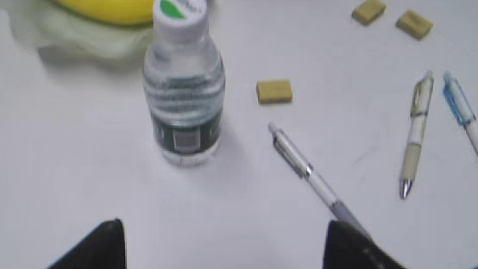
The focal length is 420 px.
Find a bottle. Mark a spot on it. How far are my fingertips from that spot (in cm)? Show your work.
Where the fingertips would meet: pixel (223, 261), depth ≈ 12.0 cm
Bottle: pixel (184, 75), depth ≈ 26.8 cm
Ahead = object depth − fingertip depth = 26.8 − 12.0 = 14.8 cm
Right of the fingertips ≈ -2.2 cm
Down from the fingertips ≈ -7.4 cm
Distance = √(ahead² + right² + down²) = √(14.8² + (-2.2)² + (-7.4)²) = 16.7 cm
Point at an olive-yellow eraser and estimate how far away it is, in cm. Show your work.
Location: (272, 91)
Edge pixels: (257, 93), (291, 90)
Apparent size = √((291 − 257)² + (93 − 90)²) = 34 px
Actual size ≈ 3.2 cm
Depth = focal length × actual size ÷ apparent size = 420 × 3.2 ÷ 34 = 39.5 cm
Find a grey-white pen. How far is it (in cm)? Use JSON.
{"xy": [284, 144], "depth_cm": 38.5}
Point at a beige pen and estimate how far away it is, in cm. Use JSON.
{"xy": [424, 88], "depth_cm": 41.9}
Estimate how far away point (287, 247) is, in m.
0.345
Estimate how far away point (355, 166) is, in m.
0.381
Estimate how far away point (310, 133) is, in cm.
39.7
